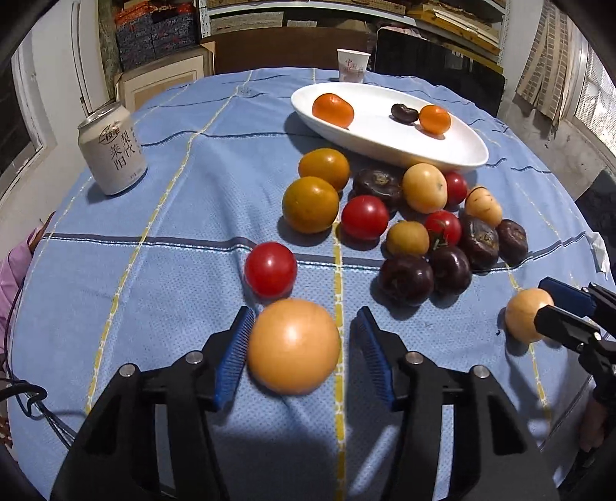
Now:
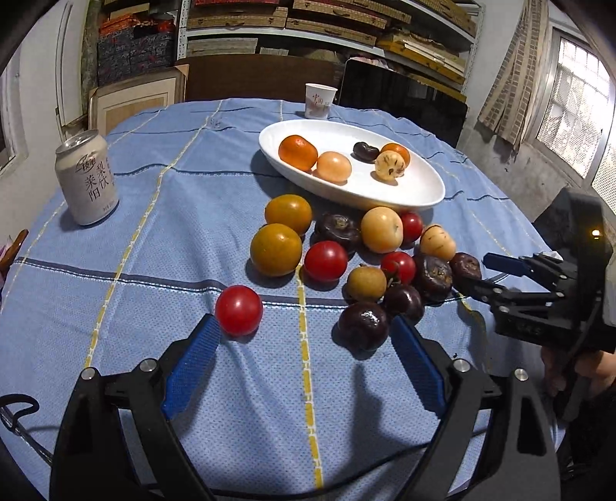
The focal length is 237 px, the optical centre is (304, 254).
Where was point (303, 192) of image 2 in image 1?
[339, 148]
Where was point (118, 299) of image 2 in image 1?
[142, 262]
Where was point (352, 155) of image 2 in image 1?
[390, 117]
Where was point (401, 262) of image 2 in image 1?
[447, 222]
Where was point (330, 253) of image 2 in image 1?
[369, 207]
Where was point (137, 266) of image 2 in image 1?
[163, 228]
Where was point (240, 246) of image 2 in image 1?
[272, 203]
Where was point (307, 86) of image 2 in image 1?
[339, 51]
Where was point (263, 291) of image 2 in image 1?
[296, 250]
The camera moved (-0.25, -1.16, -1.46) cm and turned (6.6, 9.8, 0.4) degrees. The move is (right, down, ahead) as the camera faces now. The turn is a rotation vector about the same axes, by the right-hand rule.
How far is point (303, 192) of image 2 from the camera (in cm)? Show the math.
Same point in image 1: (339, 148)
Lens distortion: too large to triangulate
Estimated depth: about 25.5 cm
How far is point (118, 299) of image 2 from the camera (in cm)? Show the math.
Same point in image 1: (142, 262)
Lens distortion: too large to triangulate
Estimated depth: about 13.4 cm
